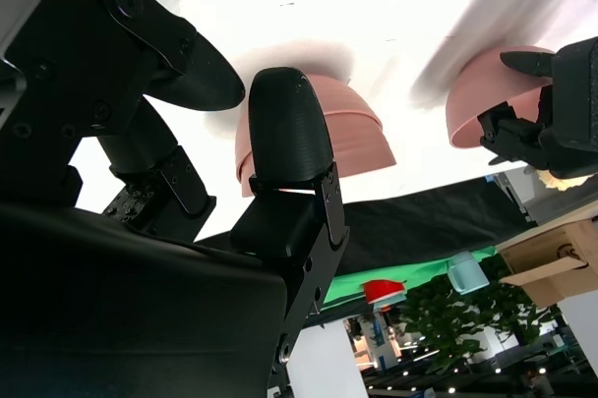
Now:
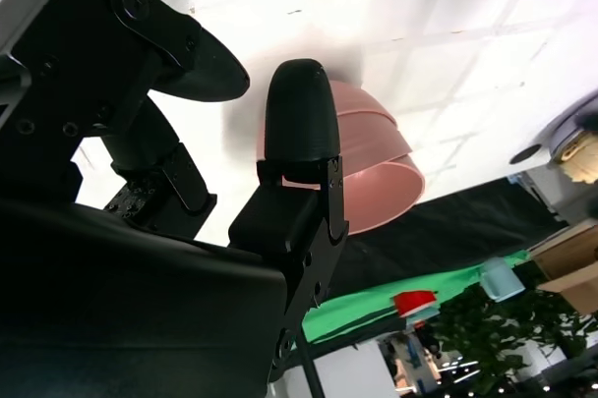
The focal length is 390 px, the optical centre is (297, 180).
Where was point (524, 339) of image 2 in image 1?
[483, 325]
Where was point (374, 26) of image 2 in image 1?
[368, 24]
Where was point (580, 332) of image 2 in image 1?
[535, 322]
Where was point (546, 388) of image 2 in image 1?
[497, 370]
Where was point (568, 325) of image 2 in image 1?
[525, 315]
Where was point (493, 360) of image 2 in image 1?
[452, 343]
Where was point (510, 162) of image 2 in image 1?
[489, 163]
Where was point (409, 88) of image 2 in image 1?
[398, 88]
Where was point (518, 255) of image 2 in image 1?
[487, 250]
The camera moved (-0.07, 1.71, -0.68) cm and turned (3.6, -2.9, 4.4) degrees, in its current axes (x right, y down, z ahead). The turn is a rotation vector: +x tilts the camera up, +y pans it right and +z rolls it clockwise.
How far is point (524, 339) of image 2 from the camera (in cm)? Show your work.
Same point in image 1: (483, 325)
Lens distortion: small
Corrected for the turn = (483, 325) rotated by (-3.6, 2.9, -4.4) degrees = (525, 342)
Disparity in y = 342 - 339 = 3 px, too small to triangulate
Depth: about 338.9 cm
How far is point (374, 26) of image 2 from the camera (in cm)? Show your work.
Same point in image 1: (368, 24)
Lens distortion: small
Corrected for the turn = (368, 24) rotated by (-3.6, 2.9, -4.4) degrees = (376, 45)
Disparity in y = 45 - 26 = 19 px
Pixels from centre = 45 - 180 = -135 px
Depth = (focal length * move down - pixels from centre * move ahead) / disparity = (390 * 1.71 - (-135) * (-0.68)) / 19 = (666.9 - 91.8) / 19 = 575.1 / 19 = 30.3 cm
